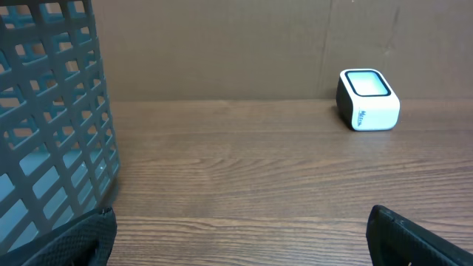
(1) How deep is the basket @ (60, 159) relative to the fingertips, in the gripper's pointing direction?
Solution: 10 cm.
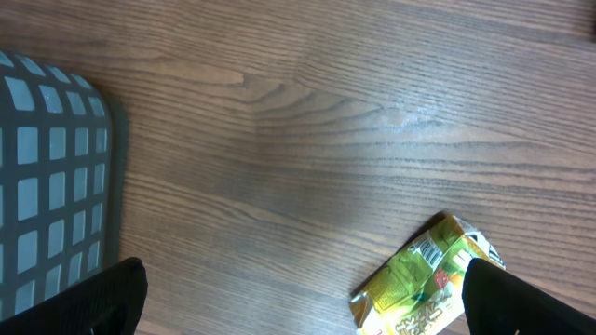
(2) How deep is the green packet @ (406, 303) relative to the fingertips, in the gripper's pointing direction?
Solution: 11 cm.
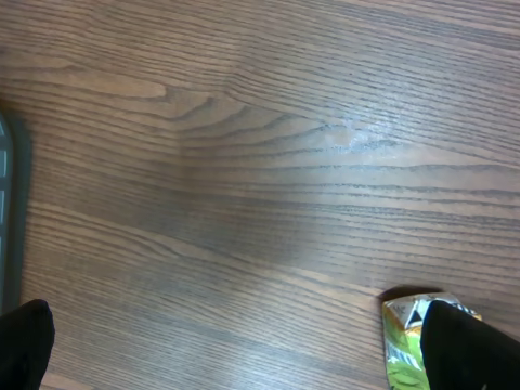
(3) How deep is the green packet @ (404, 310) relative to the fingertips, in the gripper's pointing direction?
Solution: 14 cm.
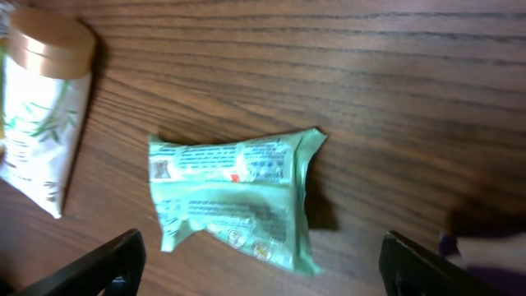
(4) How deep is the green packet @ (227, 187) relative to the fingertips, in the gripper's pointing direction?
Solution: 6 cm.
